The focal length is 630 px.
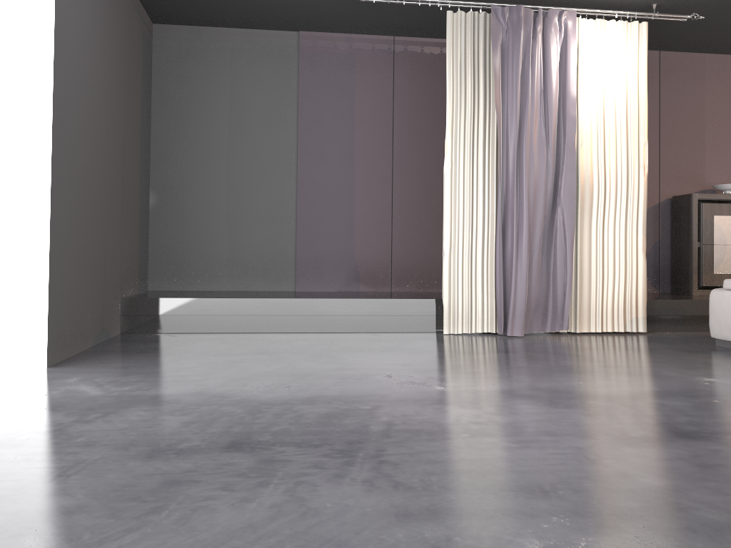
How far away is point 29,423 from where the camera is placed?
2.49 meters

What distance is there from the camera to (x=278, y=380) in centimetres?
340

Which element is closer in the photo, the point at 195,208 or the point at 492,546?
the point at 492,546

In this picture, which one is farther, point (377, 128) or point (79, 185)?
point (377, 128)

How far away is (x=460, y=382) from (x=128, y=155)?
365cm

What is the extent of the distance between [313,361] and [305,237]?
264 centimetres

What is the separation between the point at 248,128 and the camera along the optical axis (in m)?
6.50

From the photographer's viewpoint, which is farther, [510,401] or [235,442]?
[510,401]

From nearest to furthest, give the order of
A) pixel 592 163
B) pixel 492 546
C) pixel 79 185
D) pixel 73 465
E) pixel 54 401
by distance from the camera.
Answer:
pixel 492 546, pixel 73 465, pixel 54 401, pixel 79 185, pixel 592 163

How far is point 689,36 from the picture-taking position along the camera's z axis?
6585 mm

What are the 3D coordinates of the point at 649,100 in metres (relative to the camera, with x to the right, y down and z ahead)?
(3.15, -1.58, 7.02)

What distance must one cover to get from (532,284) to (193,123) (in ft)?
12.1

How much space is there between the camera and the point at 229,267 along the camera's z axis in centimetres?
645

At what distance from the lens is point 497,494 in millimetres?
1803

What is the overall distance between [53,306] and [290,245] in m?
2.97

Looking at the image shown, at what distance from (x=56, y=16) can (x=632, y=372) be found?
4.04 meters

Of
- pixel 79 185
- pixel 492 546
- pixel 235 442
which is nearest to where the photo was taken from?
pixel 492 546

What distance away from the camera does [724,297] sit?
191 inches

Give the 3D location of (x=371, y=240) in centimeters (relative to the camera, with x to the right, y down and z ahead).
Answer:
(6, -2, 661)

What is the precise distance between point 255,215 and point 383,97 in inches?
71.6

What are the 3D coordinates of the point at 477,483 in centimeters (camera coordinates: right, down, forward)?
(34, 72, 189)

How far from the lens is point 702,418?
2.70m

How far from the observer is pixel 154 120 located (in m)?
6.38
